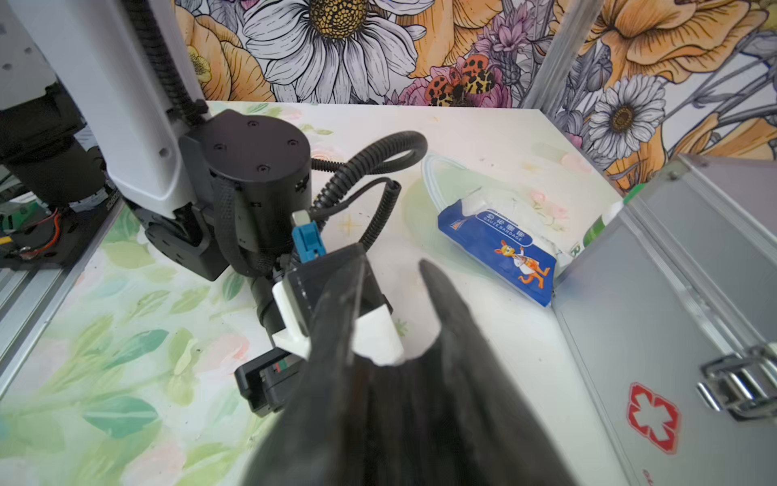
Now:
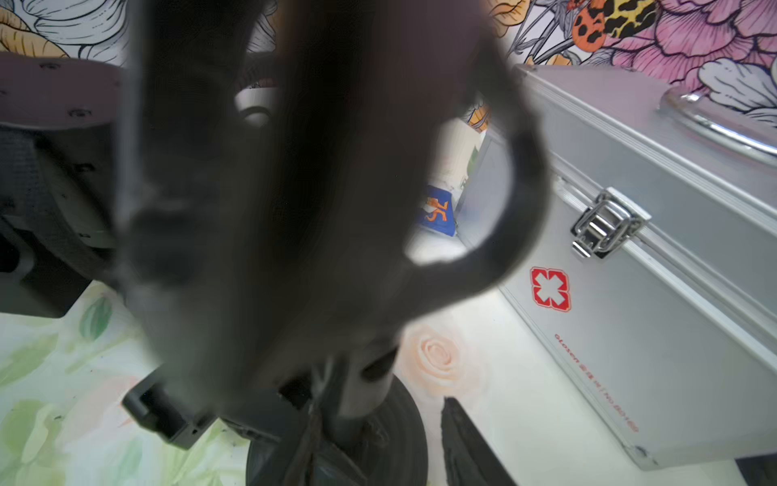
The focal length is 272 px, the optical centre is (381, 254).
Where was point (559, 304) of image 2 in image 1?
[659, 440]
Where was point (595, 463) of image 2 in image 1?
out of view
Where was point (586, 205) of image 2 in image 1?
[733, 350]
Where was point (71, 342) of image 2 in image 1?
[216, 296]
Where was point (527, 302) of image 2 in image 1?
[616, 414]
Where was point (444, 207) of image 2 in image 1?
[544, 273]
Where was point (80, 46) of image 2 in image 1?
[269, 60]
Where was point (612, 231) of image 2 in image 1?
[763, 399]
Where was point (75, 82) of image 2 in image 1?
[269, 139]
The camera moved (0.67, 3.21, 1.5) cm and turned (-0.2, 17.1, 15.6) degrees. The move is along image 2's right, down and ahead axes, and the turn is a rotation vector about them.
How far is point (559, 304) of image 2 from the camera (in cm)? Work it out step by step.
Match in image 1: (659, 440)
Lens distortion: small, but non-square pixels can throw off triangulation
Estimated depth ≈ 22.3 cm
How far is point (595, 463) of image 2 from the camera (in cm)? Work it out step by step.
Match in image 1: out of view, so can't triangulate
Estimated depth ≈ 19.6 cm
